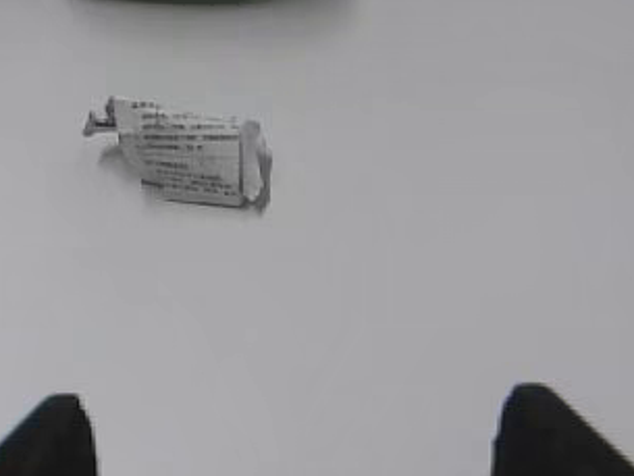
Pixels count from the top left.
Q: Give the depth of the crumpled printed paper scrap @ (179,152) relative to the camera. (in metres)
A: 0.426 m
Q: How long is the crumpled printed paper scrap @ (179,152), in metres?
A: 0.066 m
